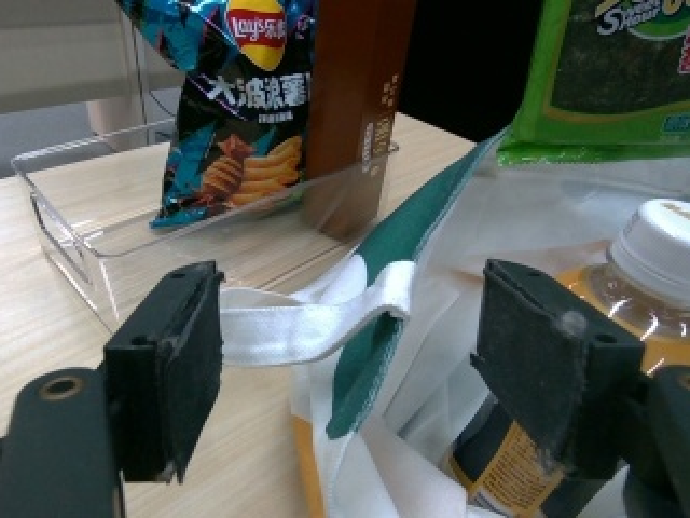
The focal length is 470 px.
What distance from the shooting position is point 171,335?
0.073 metres

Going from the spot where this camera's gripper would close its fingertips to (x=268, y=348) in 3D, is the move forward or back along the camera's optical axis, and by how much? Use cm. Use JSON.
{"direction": "forward", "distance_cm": 3.6}

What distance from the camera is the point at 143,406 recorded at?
0.068 m

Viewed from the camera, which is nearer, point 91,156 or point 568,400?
point 568,400

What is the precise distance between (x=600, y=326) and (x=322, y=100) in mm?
310

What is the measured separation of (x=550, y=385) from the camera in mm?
77

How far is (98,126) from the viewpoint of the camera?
1.971m

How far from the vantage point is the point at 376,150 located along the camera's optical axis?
1.230ft

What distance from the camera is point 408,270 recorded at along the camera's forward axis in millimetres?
160

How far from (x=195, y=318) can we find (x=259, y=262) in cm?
29.5

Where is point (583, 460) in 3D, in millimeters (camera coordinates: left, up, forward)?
(-36, -31, 73)

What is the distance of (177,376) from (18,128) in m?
2.464

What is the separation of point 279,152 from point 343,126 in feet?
0.178

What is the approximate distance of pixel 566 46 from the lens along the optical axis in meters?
0.194

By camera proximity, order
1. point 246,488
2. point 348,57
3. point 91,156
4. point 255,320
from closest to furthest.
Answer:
point 255,320, point 246,488, point 348,57, point 91,156

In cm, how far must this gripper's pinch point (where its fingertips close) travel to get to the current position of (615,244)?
8.9

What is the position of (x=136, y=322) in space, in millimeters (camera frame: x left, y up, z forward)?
(34, -10, 74)

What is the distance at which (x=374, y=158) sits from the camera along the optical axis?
14.79 inches

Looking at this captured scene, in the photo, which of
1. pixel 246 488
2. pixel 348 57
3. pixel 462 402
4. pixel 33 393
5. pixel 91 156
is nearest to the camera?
pixel 33 393

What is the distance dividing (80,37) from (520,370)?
5.551 feet

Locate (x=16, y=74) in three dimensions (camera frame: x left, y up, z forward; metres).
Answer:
(0.966, 0.542, 1.305)

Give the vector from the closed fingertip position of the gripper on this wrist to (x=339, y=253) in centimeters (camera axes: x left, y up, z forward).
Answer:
(0.7, 1.2, 28.7)

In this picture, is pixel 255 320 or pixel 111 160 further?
pixel 111 160

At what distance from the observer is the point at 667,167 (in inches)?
11.68

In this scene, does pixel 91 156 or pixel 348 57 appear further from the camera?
pixel 91 156

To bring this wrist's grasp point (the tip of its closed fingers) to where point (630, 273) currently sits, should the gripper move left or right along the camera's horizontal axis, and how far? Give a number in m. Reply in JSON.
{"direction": "right", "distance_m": 0.081}

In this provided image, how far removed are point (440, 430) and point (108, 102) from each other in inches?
76.07
